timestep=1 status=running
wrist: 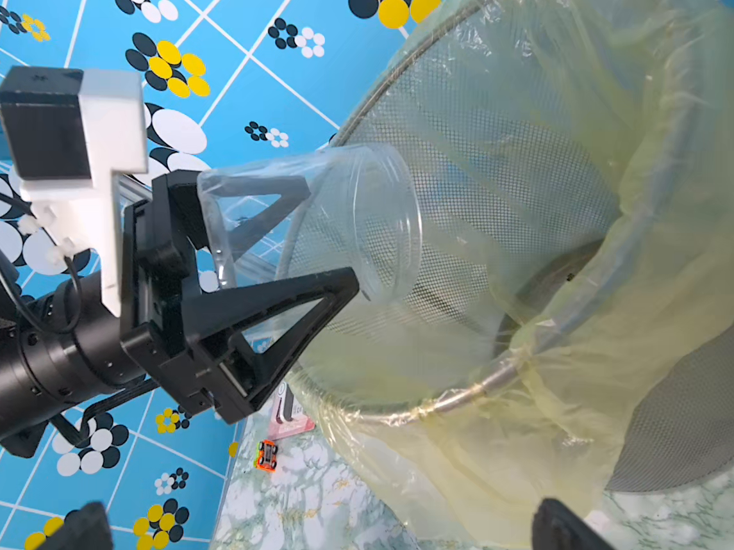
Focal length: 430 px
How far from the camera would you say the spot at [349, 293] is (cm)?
Approx. 21.2 cm
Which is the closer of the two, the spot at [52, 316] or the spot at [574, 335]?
The spot at [574, 335]
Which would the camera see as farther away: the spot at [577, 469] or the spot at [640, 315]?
The spot at [577, 469]
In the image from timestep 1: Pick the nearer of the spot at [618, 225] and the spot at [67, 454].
The spot at [618, 225]
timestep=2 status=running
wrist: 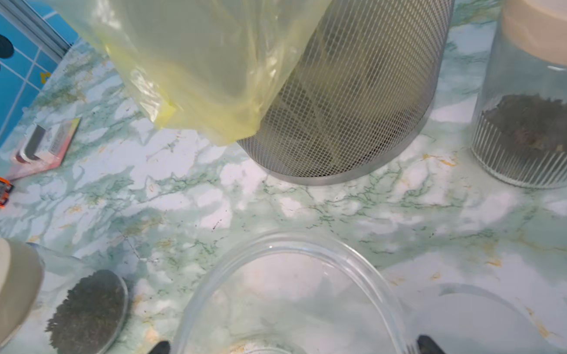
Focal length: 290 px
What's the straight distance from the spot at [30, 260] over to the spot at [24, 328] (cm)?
Approx. 4.3 cm
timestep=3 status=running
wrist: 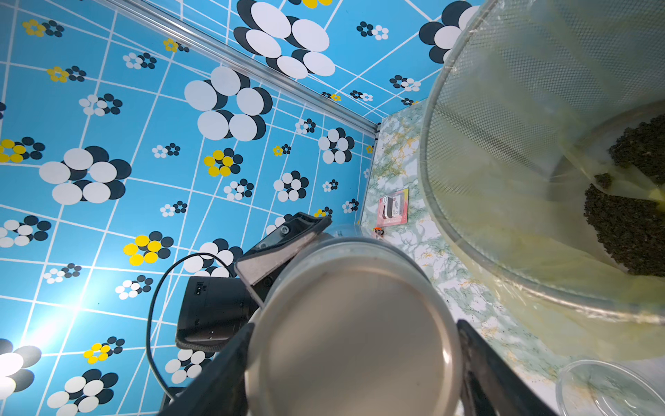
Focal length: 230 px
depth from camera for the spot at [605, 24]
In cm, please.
Approx. 22.3 cm
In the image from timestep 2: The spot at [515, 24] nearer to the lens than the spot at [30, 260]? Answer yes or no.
Yes
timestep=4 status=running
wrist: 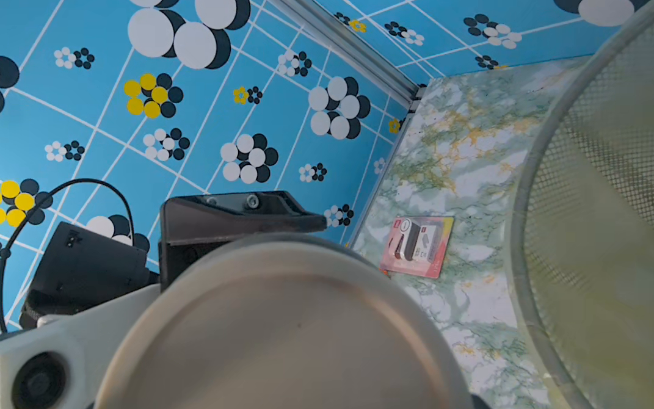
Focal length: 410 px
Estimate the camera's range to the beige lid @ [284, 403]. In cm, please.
Approx. 8.3 cm
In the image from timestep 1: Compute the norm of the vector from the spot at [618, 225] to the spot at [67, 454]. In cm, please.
Approx. 86.1 cm
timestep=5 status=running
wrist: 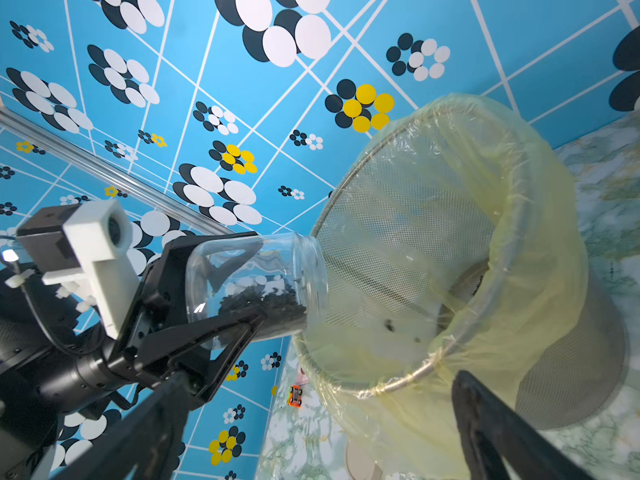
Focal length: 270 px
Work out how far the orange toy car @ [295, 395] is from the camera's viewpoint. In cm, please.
Approx. 69.6 cm
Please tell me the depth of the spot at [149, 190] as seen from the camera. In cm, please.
Approx. 81.6 cm
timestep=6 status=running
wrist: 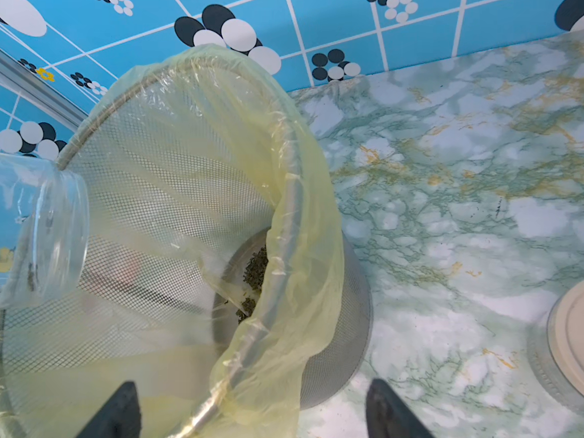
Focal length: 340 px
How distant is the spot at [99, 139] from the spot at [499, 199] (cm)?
Approx. 42.0 cm
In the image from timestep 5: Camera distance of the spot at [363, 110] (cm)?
Approx. 47.4 cm
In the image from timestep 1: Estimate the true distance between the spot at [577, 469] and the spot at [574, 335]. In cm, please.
Approx. 9.2 cm
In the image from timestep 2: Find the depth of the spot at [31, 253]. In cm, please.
Approx. 21.6 cm
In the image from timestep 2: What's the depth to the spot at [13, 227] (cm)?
Approx. 42.1 cm
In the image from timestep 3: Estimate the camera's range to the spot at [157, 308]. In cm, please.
Approx. 65.0 cm
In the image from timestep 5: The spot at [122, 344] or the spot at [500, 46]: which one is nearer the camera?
The spot at [122, 344]
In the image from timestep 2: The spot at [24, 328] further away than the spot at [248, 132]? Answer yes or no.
Yes
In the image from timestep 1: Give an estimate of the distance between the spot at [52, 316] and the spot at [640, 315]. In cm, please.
Approx. 25.9 cm
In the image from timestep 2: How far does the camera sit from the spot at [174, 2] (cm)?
Approx. 9.6 cm
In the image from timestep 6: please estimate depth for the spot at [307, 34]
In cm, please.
Approx. 49.3 cm
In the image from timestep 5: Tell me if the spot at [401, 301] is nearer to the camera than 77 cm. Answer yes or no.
Yes
